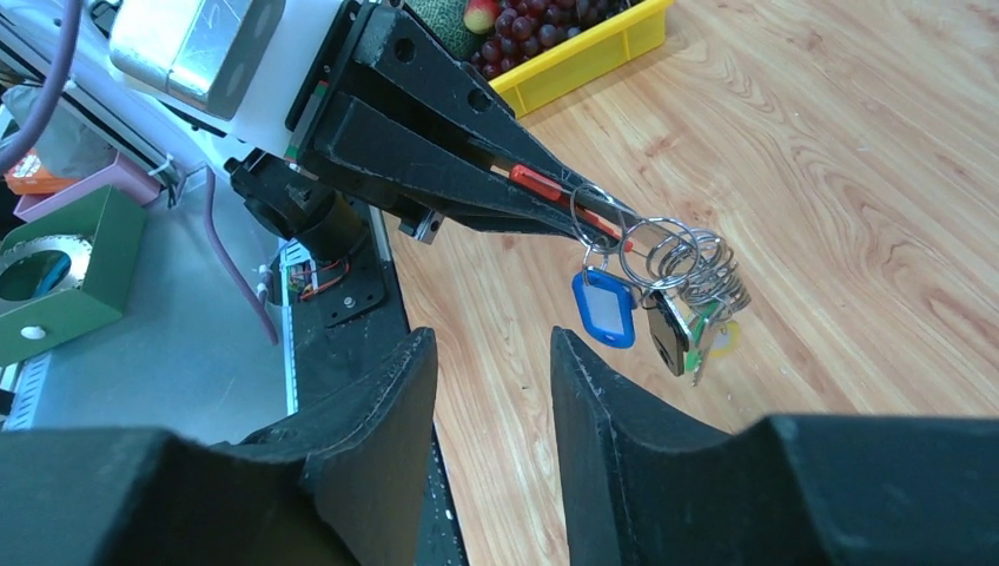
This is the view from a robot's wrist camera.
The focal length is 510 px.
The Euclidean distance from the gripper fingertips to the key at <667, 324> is 2.6 inches.
